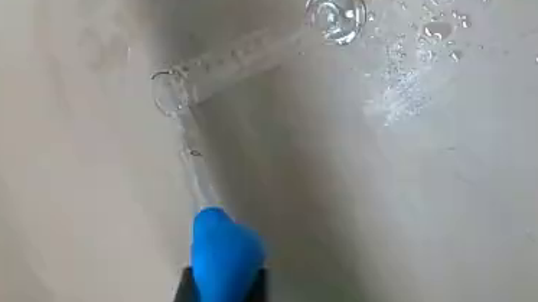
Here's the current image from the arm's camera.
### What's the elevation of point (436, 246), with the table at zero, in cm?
0.0 cm

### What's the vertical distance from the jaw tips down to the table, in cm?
37.8 cm

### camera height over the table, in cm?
47.6 cm

